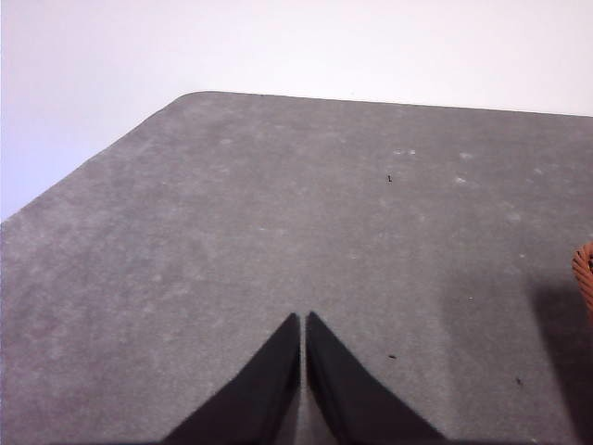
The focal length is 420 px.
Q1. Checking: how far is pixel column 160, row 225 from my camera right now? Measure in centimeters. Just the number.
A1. 38

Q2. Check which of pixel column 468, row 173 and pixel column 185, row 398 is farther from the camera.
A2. pixel column 468, row 173

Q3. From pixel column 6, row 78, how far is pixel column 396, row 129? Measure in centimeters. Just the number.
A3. 69

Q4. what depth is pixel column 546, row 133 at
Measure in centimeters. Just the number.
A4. 61

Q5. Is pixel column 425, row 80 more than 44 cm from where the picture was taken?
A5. Yes.

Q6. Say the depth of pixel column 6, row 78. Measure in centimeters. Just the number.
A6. 75

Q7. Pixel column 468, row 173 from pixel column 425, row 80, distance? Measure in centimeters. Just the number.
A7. 27

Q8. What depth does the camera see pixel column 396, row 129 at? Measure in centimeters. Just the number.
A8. 61

